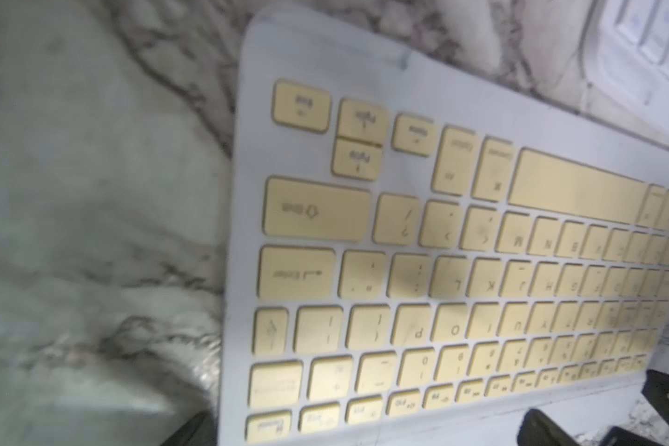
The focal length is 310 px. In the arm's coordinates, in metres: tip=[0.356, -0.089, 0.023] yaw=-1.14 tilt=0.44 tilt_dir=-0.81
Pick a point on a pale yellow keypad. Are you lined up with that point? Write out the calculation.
Pale yellow keypad: at (300, 107)
Going straight down, the gripper lands at: (344, 392)
Error right in the picture ≈ -0.009 m
Error up in the picture ≈ 0.085 m
Picture right, in the arm's axes = (cos(yaw), sin(yaw)) = (cos(-1.14), sin(-1.14)) = (0.418, -0.909)
Picture up, in the arm's axes = (-sin(yaw), cos(yaw)) = (0.909, 0.418)
Move = error right × picture right + error up × picture up = -0.009 × (0.418, -0.909) + 0.085 × (0.909, 0.418) = (0.074, 0.044) m
Goal = tip + move = (0.356, -0.089) + (0.074, 0.044) = (0.430, -0.045) m
Length of the move = √(0.074² + 0.044²) = 0.086 m
Lined up (within 0.02 m)? 0.086 ≥ 0.02, so no
